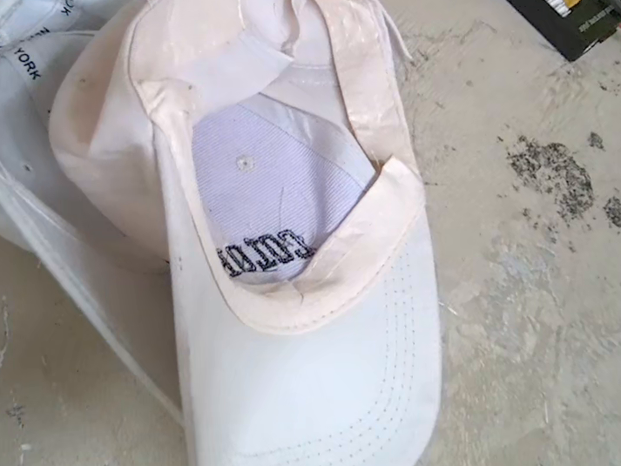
For the point at x=235, y=118 and the point at x=95, y=102, how much farther from the camera is the first?
roughly 3.9 in
Does the point at x=448, y=324 or the point at x=519, y=169 sit farther from the camera?
the point at x=519, y=169
In this picture, how far from the camera is the point at x=557, y=354?
roughly 12.5 in
the depth at the point at x=93, y=378?
roughly 9.8 in
